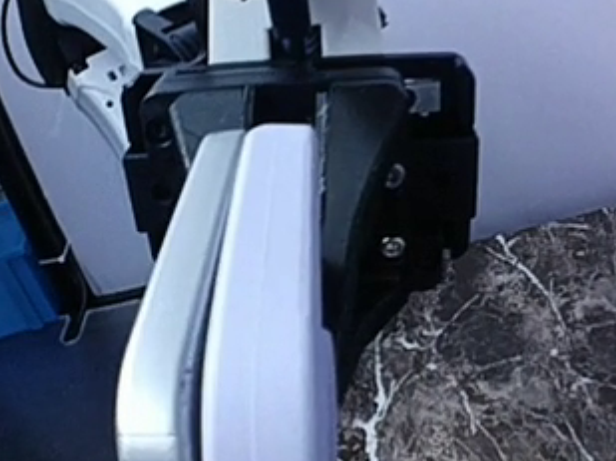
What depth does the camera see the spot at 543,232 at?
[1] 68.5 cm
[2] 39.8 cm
[1] 68.5 cm
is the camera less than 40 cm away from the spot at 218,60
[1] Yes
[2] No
[1] Yes
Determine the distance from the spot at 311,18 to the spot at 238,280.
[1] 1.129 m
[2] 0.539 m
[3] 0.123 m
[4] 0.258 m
[3] 0.123 m
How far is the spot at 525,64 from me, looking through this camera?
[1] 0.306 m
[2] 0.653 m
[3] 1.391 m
[2] 0.653 m
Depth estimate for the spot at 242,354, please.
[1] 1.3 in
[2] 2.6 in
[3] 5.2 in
[2] 2.6 in
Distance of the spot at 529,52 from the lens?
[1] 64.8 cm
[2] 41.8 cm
[1] 64.8 cm
